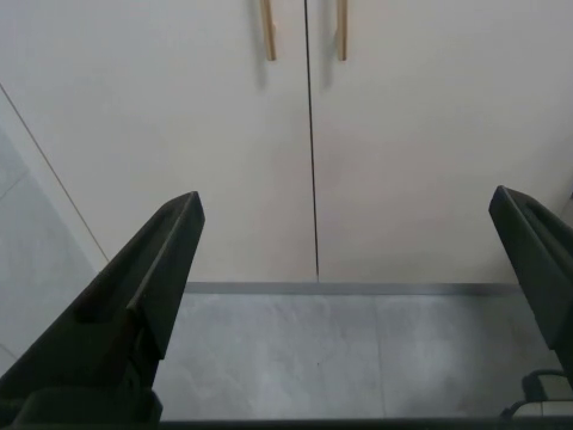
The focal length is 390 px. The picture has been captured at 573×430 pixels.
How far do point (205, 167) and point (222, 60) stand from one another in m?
0.174

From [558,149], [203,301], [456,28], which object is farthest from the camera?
[203,301]

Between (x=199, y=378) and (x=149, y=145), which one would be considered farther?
(x=199, y=378)

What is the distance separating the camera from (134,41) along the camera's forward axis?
1.562ft

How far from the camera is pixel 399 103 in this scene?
50.2 centimetres

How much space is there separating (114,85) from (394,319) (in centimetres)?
69.3

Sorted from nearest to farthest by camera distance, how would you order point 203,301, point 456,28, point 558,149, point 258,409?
point 456,28, point 558,149, point 258,409, point 203,301

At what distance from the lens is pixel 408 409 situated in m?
0.705

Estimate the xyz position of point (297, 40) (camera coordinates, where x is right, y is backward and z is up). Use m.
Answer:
(0.013, -0.457, 0.205)

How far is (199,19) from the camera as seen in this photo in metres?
0.451

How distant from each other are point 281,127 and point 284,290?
483 millimetres

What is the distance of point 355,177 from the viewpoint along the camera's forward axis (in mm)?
595

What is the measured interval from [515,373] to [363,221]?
448 millimetres

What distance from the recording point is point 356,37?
0.450m

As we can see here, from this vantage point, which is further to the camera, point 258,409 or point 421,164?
point 258,409

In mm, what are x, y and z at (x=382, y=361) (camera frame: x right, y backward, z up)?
(197, -777, -301)

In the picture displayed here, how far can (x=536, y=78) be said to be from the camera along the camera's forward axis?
1.509ft

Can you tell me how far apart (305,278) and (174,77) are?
0.455m

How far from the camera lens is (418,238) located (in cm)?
68.3

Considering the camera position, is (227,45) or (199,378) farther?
(199,378)

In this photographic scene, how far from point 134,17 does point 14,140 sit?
0.927 ft

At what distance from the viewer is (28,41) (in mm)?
487

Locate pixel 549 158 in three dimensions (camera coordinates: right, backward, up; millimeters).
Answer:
(388, -539, 84)
